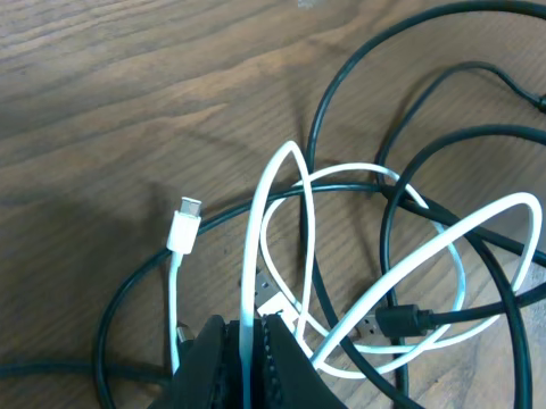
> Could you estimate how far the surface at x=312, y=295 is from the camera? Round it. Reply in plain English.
From the viewpoint of this photo, the surface at x=312, y=295 is 7 inches away.
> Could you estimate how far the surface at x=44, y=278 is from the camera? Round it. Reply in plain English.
From the viewpoint of this photo, the surface at x=44, y=278 is 6 inches away.
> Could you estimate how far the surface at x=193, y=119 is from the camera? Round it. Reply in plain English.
From the viewpoint of this photo, the surface at x=193, y=119 is 8 inches away.
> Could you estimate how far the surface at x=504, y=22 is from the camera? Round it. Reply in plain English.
From the viewpoint of this photo, the surface at x=504, y=22 is 13 inches away.
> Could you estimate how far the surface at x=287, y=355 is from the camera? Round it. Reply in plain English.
From the viewpoint of this photo, the surface at x=287, y=355 is 3 inches away.
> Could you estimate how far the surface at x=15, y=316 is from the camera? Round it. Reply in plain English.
From the viewpoint of this photo, the surface at x=15, y=316 is 5 inches away.
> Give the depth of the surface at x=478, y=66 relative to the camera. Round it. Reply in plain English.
Along the camera's viewing axis, the surface at x=478, y=66 is 11 inches out.
